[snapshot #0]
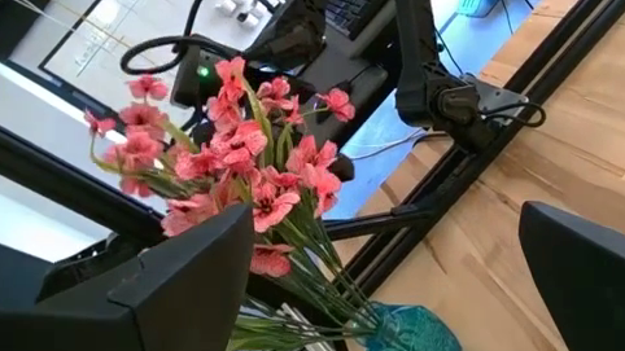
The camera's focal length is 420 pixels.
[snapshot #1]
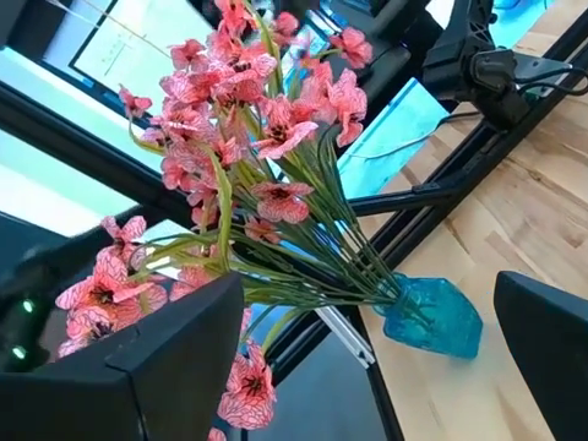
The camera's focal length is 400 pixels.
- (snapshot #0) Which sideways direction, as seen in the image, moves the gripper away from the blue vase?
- Left.
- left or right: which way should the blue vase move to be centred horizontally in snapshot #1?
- Left.
